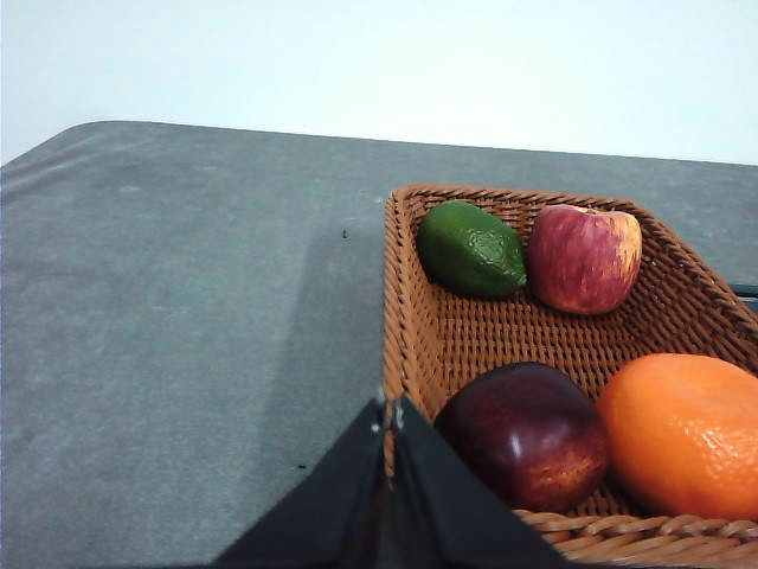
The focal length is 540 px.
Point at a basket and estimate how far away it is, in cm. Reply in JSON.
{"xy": [444, 320], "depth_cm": 35.0}
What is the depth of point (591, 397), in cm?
30.2
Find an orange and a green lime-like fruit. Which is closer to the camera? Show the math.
Orange: at (686, 433), depth ≈ 20.6 cm
Green lime-like fruit: at (471, 248), depth ≈ 34.9 cm
Compare the depths: 20.6 < 34.9
Closer: orange
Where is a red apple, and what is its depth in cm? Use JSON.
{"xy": [583, 257], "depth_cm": 33.0}
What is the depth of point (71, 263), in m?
0.40
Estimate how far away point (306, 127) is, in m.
0.70
